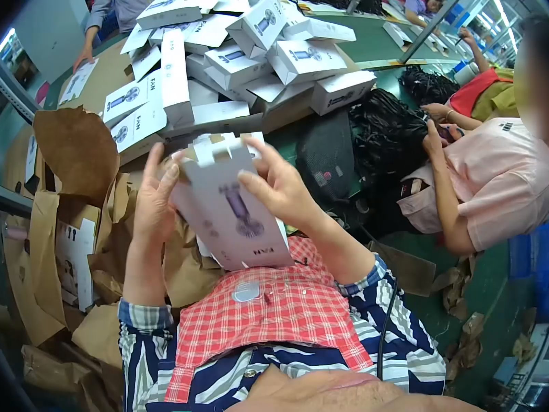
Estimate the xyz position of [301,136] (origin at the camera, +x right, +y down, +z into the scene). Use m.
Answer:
(0.077, -0.202, 0.590)

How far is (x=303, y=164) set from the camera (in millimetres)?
535

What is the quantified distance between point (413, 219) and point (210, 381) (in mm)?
643

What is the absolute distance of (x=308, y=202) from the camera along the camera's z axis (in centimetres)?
25.1

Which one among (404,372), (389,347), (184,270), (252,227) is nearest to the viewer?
(404,372)

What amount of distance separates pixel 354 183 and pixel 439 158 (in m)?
0.258

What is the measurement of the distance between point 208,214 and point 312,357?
0.248m

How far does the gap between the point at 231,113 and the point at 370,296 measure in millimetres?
452

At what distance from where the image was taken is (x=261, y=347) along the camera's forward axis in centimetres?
20.0

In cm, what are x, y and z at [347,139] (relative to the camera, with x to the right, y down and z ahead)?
(19.7, -18.1, 53.3)

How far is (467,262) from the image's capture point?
1.416 m

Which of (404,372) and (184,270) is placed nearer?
(404,372)

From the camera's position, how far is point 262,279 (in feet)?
1.149

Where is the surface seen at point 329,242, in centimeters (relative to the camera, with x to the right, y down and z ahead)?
(7.1, 4.8, 26.9)

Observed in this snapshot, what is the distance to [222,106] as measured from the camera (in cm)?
44.3

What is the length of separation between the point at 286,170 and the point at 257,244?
0.559 ft

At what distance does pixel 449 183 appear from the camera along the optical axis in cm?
36.7

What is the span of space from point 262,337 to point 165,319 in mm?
201

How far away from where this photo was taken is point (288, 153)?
594 millimetres

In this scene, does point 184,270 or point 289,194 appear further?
point 184,270

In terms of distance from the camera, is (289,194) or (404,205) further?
(404,205)

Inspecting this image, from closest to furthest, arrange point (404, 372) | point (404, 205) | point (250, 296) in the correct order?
point (404, 372) → point (250, 296) → point (404, 205)

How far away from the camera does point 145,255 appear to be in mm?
253
